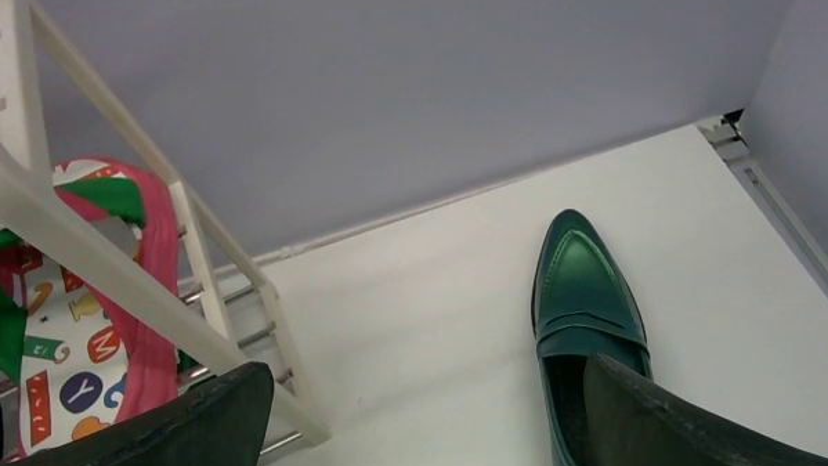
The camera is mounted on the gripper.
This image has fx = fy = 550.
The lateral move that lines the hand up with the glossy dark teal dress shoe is twelve centimetres to the right.
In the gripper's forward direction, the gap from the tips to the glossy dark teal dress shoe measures twenty centimetres.
